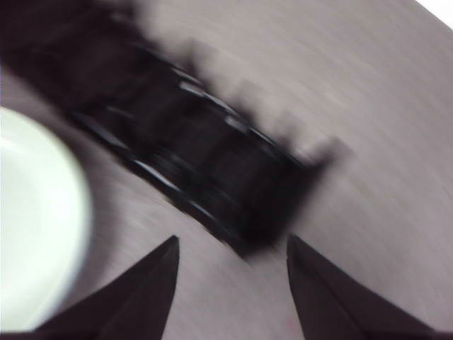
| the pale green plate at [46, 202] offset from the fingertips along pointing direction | 12.9 centimetres |
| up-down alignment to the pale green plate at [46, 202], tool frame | 4.7 centimetres down |
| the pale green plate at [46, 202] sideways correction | 15.1 centimetres left |
